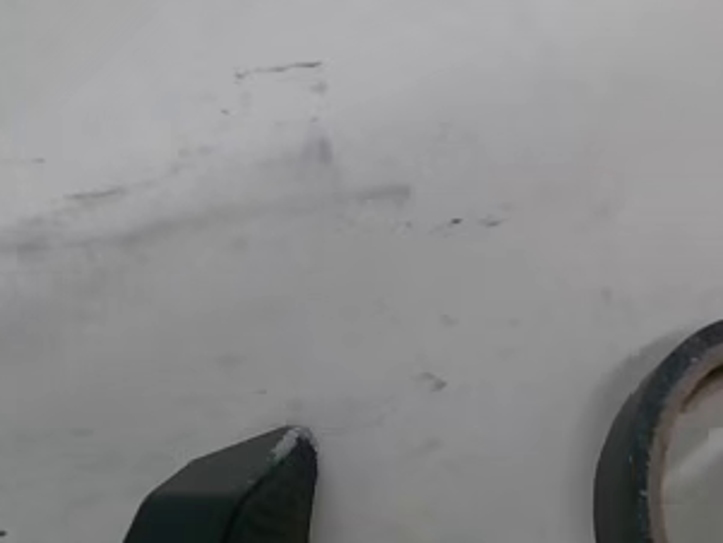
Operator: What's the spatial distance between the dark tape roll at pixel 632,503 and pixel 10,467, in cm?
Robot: 6.8
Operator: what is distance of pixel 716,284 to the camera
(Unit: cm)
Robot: 11.6
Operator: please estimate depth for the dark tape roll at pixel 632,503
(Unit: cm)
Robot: 9.4
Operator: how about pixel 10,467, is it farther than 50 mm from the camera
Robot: yep
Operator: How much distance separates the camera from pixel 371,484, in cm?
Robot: 10.5
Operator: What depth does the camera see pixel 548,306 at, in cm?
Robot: 11.5
